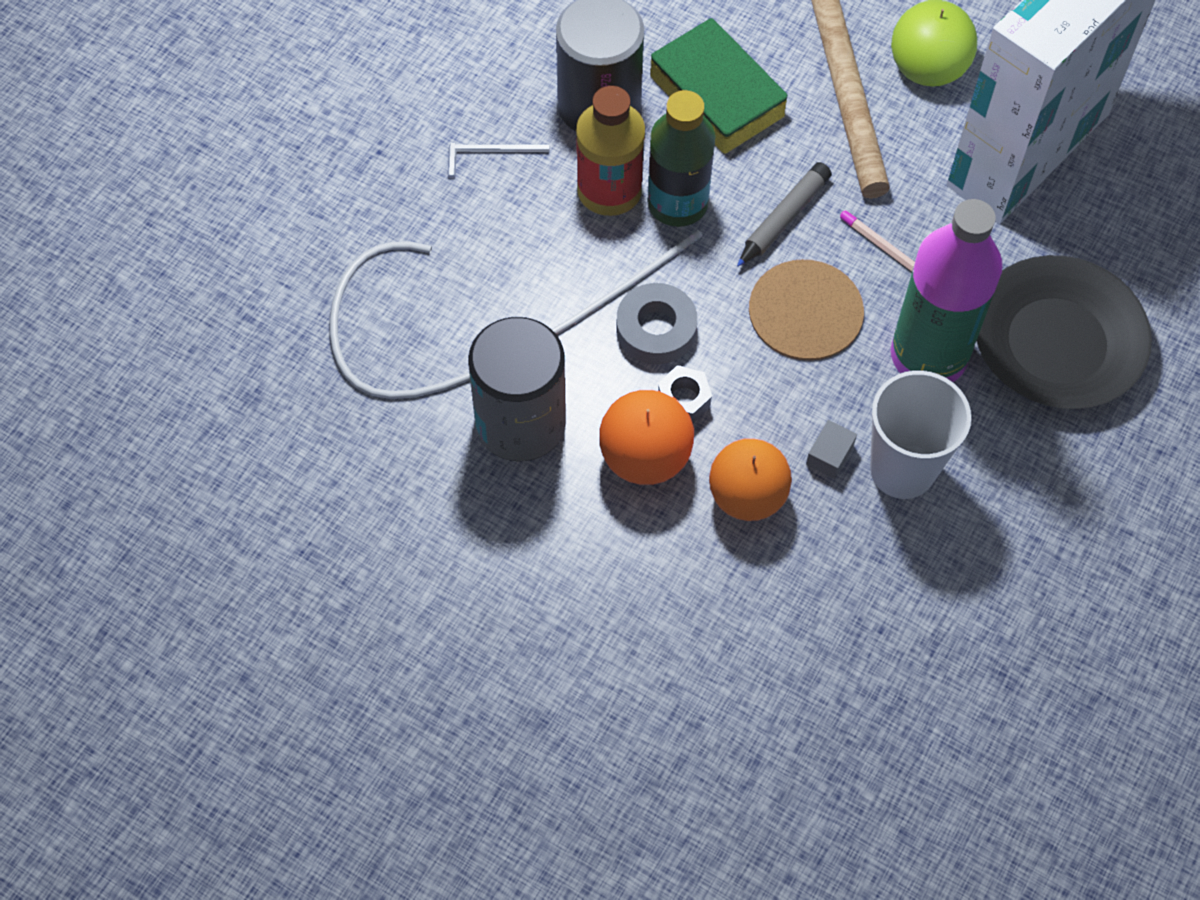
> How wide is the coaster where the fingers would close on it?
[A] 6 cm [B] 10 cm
B
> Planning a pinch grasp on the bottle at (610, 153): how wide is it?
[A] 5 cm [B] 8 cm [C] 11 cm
A
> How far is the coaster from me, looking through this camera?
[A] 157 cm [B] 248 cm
A
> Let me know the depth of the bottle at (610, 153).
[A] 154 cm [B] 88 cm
A
